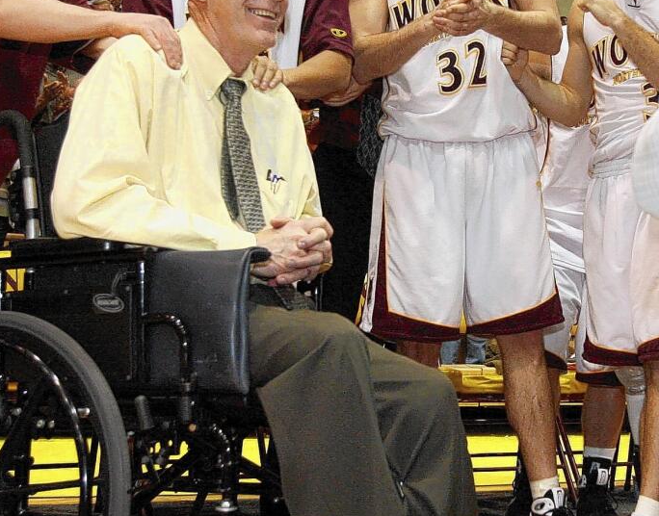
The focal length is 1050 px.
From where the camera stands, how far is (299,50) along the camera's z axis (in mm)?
3349

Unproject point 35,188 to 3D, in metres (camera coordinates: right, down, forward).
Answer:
(-0.62, -0.15, 2.29)

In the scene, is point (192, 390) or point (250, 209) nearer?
point (192, 390)

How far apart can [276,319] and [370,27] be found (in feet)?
5.23

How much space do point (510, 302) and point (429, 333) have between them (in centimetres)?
26

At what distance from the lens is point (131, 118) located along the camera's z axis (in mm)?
2254

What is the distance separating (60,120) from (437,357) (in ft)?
5.00

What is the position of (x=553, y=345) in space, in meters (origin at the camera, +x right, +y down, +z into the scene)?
(0.77, 0.30, 3.62)

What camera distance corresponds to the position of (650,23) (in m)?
3.33

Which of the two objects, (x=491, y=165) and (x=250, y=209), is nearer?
(x=250, y=209)

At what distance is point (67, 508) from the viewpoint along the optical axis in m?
3.43

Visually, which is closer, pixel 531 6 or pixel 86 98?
pixel 86 98

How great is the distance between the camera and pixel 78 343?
208 cm

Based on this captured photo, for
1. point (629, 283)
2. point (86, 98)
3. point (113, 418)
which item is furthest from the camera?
point (629, 283)

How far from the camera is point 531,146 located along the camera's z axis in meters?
3.25

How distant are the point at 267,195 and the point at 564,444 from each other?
181 cm

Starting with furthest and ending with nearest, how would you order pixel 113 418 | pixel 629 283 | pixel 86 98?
pixel 629 283 → pixel 86 98 → pixel 113 418

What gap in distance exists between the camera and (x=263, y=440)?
240cm

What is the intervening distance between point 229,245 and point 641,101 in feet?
5.43

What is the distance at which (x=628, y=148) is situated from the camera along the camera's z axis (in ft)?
10.5

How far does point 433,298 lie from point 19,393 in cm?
136

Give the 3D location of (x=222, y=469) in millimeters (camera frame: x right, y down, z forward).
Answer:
(-194, 385, 1968)

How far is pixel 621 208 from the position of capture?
10.5 feet
